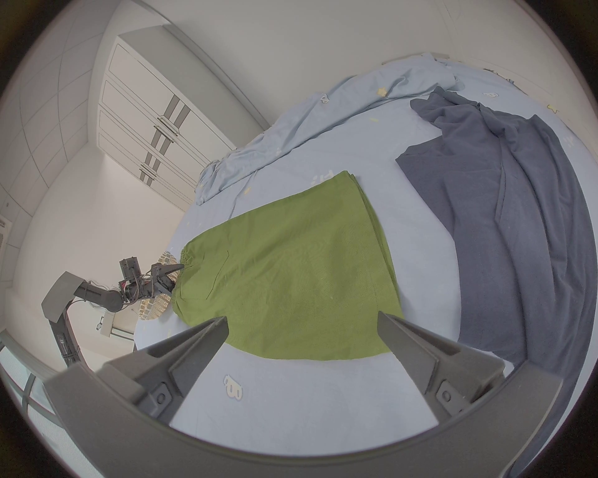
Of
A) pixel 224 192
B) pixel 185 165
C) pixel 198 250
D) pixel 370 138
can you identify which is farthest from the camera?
pixel 185 165

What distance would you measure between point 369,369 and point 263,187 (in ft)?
1.537

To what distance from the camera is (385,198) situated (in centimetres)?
21.1

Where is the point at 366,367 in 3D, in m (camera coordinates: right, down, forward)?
(0.067, 0.125, 0.123)

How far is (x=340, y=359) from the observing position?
133 mm

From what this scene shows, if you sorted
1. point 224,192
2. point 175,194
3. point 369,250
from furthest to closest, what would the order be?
point 175,194 → point 224,192 → point 369,250

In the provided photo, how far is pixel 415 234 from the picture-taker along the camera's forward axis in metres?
0.163

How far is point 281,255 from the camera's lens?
237mm

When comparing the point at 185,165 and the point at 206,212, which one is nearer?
the point at 206,212

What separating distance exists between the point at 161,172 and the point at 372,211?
84.45 inches

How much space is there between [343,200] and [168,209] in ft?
9.140

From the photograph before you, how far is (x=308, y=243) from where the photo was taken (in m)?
0.226

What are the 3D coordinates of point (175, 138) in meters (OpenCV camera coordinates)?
(-1.064, -0.867, 1.033)

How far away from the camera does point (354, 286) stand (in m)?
0.167

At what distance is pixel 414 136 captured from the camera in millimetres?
234

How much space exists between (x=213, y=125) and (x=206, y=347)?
1382mm

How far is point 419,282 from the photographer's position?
0.452 feet

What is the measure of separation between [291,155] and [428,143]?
385 millimetres

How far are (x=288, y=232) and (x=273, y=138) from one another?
47.0 centimetres

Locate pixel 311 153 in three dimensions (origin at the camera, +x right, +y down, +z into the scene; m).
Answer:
(0.035, -0.232, 0.406)

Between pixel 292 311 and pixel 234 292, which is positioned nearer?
pixel 292 311

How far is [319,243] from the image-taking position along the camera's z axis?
21.8 cm

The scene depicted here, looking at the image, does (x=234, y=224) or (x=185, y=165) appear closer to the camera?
(x=234, y=224)
